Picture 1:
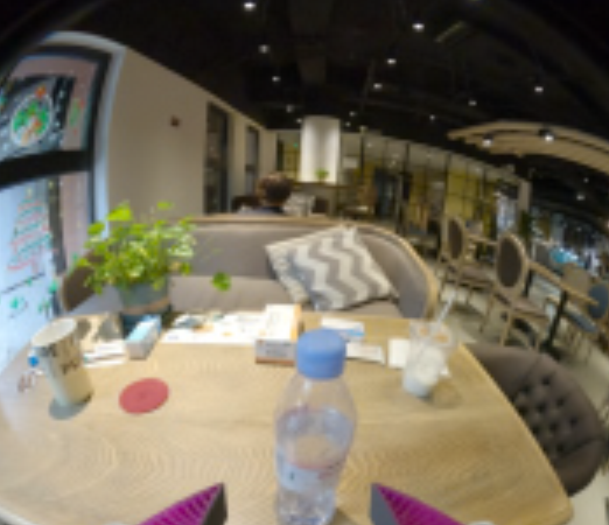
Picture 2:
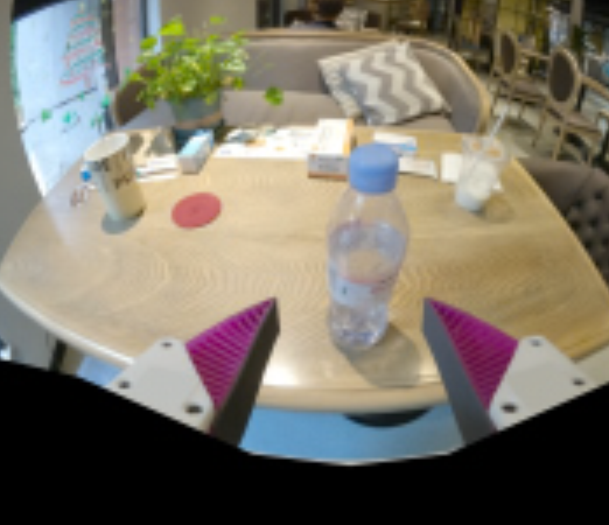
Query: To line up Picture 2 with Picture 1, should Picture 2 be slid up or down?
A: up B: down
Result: B
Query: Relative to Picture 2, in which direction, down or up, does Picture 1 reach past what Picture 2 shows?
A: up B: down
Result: A
